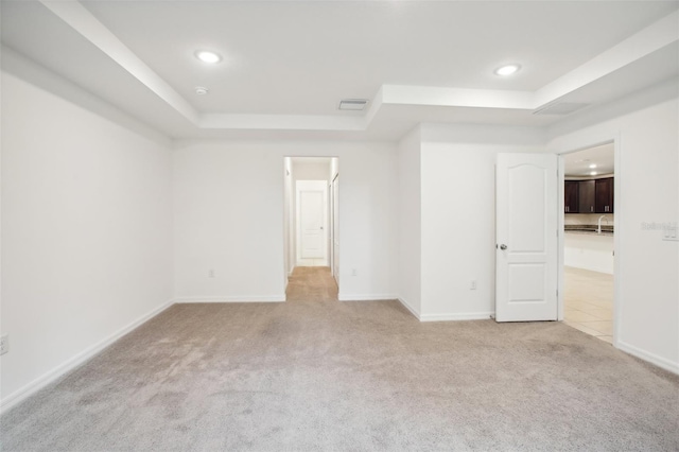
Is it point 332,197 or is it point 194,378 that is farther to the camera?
point 332,197

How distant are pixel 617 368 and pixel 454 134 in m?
2.71

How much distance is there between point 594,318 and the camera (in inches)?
144

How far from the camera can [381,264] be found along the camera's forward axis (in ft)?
14.9

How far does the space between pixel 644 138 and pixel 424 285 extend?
2.44 m

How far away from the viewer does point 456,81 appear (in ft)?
9.53

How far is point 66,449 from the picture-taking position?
1.59 metres

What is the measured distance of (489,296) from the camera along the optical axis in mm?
3666

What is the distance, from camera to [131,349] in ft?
9.13

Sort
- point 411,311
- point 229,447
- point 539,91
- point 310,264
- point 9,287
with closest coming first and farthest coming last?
point 229,447, point 9,287, point 539,91, point 411,311, point 310,264

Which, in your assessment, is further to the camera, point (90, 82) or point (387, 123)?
point (387, 123)

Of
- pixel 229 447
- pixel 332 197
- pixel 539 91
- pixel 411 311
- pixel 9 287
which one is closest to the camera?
pixel 229 447

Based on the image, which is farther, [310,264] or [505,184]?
[310,264]

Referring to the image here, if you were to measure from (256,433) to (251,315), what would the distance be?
2.16 m

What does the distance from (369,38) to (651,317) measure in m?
3.32

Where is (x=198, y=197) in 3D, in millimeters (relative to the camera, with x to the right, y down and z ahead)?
(-2064, -413, 4336)

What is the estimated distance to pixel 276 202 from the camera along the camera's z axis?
14.5 feet

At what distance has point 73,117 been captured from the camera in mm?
2516

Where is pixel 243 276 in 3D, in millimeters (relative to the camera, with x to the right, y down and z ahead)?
(-1435, 753, 4414)

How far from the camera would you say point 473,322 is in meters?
3.54

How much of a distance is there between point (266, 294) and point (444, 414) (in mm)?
3109

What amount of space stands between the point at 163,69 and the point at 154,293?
8.75 ft

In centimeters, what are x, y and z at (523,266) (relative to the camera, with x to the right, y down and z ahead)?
(221, 49, 354)
